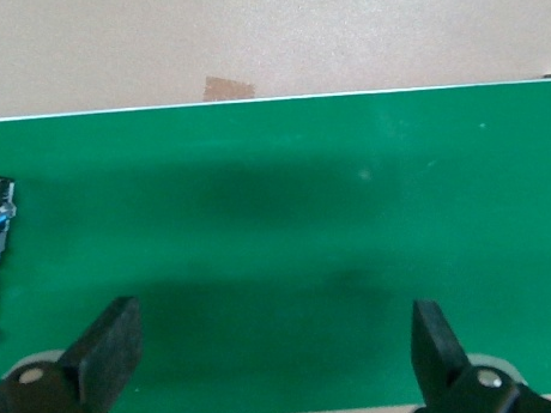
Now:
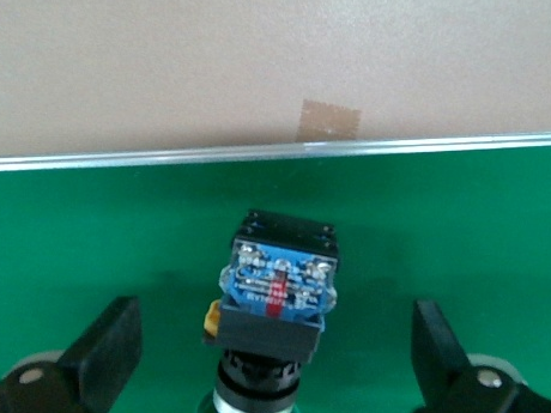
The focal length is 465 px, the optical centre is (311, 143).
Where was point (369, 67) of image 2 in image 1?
[261, 47]
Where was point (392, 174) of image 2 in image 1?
[253, 120]
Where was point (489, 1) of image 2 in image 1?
out of view
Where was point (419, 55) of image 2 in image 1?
[303, 36]
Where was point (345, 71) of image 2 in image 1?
[240, 51]
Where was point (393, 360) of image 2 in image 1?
[264, 279]
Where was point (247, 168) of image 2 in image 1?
[135, 118]
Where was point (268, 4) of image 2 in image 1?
out of view
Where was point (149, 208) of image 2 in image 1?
[55, 155]
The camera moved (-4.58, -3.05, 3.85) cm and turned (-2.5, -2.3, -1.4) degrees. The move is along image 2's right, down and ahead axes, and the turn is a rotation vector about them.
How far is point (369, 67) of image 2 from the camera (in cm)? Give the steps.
Same point in image 1: (261, 47)
Lens distortion: small
With the camera's turn undone = (261, 47) rotated by (2.5, 2.3, 1.4) degrees = (282, 25)
Disparity in x = 282 − 369 = -87 px
Pixels from centre = 282 − 311 = -29 px
Depth = (focal length × move right − pixels from centre × move ahead) ÷ disparity = (465 × (-4.58) − (-29) × 3.85) ÷ (-87) = (-2129.7 − (-111.65)) ÷ (-87) = -2018.05 ÷ (-87) = 23.2 cm
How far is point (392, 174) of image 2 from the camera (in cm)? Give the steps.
Same point in image 1: (253, 120)
Lens distortion: small
With the camera's turn undone = (253, 120) rotated by (2.5, 2.3, 1.4) degrees = (273, 99)
Disparity in x = 273 − 392 = -119 px
Pixels from centre = 273 − 311 = -38 px
Depth = (focal length × move right − pixels from centre × move ahead) ÷ disparity = (465 × (-4.58) − (-38) × 3.85) ÷ (-119) = (-2129.7 − (-146.3)) ÷ (-119) = -1983.4 ÷ (-119) = 16.7 cm
